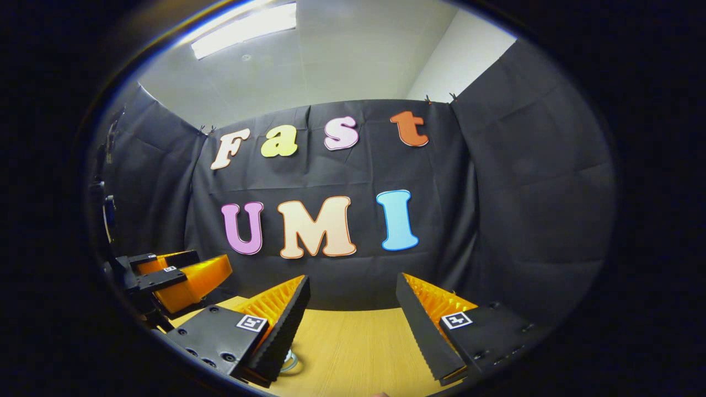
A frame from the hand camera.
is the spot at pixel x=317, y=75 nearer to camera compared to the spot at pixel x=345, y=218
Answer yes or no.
no
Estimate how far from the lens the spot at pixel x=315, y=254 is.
77.7cm
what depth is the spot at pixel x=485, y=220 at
68.7cm
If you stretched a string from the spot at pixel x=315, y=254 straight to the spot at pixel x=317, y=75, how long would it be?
236.5cm
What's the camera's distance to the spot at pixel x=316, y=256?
77.2cm
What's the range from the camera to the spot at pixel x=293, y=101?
217.0cm
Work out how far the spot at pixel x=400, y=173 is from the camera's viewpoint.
83.6cm
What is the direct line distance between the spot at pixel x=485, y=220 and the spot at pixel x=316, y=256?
84.7cm
